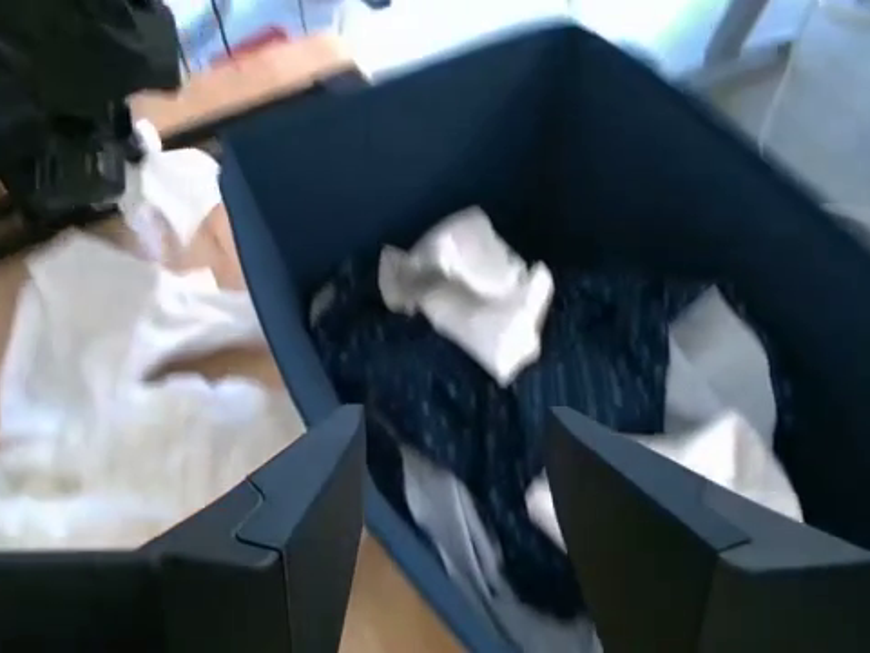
If we only count the gripper's forward direction, how far is the bin near column 609, row 126 from the fingertips (millimeters)?
Answer: Roughly 327 millimeters ahead of the tips.
does the dark navy patterned garment near column 609, row 345 fall within 500 millimeters of gripper tips
Answer yes or no.
Answer: yes
The bin near column 609, row 126 sits on which side of the fingers, left or right?
Answer: The answer is right.
Looking through the wrist camera, do I go up or down to face the bin near column 609, row 126 head-on?
Answer: Shift up.
